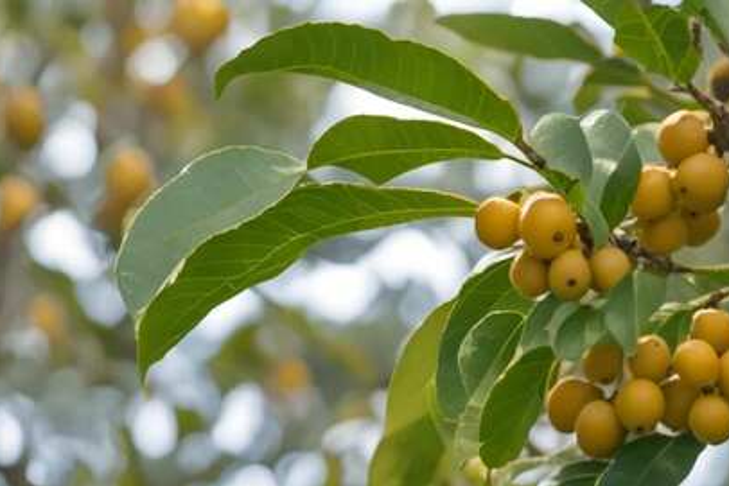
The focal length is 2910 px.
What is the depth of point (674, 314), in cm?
114.0
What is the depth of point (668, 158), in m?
1.11
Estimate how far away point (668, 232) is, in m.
1.10
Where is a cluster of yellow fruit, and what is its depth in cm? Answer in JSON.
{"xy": [663, 386], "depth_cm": 111.5}
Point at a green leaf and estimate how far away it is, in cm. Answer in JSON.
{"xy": [277, 251], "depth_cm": 110.6}
